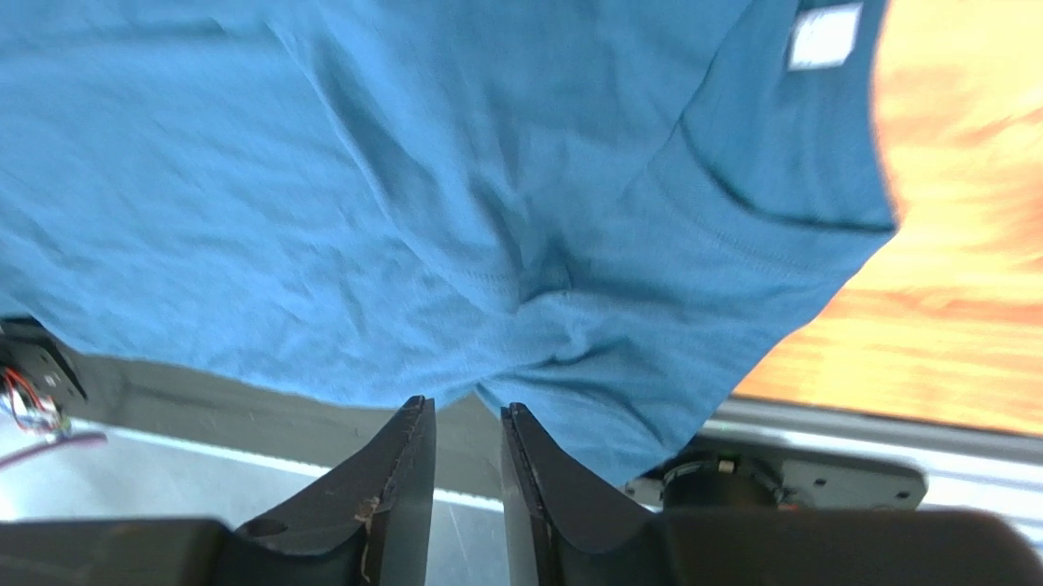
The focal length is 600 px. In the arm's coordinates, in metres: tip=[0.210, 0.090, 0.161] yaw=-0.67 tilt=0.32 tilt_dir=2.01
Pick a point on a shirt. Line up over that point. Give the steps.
Shirt: at (437, 168)
Spot straight below the gripper: (566, 142)
Gap right in the image ≈ -0.059 m
Gap up in the image ≈ -0.020 m
Image right, in the arm's axes = (cos(yaw), sin(yaw)) = (cos(-0.67), sin(-0.67)) = (0.784, -0.621)
Image up, in the arm's axes = (-sin(yaw), cos(yaw)) = (0.621, 0.784)
Move = gap right * image right + gap up * image up = -0.059 * (0.784, -0.621) + (-0.020) * (0.621, 0.784) = (-0.059, 0.021) m
Goal = tip + move = (0.210, 0.090) + (-0.059, 0.021) = (0.151, 0.111) m
Length of the move = sqrt((-0.059)^2 + 0.021^2) = 0.063 m
Lined up to begin with (within 0.02 m)? 0.063 >= 0.02, so no
